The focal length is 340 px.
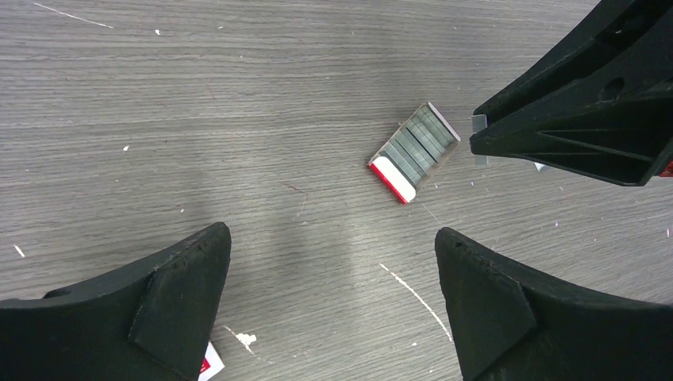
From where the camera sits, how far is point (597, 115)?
14.6 centimetres

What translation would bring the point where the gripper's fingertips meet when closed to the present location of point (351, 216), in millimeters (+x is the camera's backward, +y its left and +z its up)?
(-80, -12, 2)

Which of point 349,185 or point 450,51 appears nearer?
point 349,185

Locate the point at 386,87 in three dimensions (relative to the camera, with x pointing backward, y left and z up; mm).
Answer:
(-253, -37, 77)

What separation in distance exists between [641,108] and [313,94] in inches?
6.73

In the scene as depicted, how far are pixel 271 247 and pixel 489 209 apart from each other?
6.85 inches

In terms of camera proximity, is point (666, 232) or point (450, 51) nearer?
point (450, 51)

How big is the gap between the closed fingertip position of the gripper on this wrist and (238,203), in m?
0.08

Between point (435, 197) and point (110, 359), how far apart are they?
0.22 m

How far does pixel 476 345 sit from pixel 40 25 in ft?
0.84

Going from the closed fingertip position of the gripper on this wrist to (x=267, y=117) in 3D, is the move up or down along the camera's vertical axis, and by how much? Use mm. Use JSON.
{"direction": "up", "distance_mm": 66}

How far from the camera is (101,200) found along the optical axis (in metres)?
0.18

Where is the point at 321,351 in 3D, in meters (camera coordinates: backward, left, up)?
(-0.211, 0.009, -0.098)

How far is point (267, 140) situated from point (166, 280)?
0.14 m

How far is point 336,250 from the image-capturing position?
0.730ft

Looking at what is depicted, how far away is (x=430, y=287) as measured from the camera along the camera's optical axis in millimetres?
243

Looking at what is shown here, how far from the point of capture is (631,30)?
0.438 ft

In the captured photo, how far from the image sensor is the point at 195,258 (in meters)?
0.11

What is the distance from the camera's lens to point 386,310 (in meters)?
0.23

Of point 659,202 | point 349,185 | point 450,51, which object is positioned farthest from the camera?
point 659,202

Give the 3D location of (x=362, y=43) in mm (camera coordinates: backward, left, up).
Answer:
(-250, -19, 110)

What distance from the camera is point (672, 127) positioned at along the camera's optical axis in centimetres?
13.0

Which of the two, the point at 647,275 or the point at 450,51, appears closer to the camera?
the point at 450,51

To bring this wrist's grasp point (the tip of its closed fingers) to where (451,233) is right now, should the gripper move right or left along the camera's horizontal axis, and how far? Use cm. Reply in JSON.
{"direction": "right", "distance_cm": 4.7}

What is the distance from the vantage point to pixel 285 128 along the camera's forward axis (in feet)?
0.73

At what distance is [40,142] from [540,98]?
25.8 centimetres

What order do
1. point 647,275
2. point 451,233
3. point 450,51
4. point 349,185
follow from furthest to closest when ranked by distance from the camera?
point 647,275 > point 450,51 > point 349,185 > point 451,233
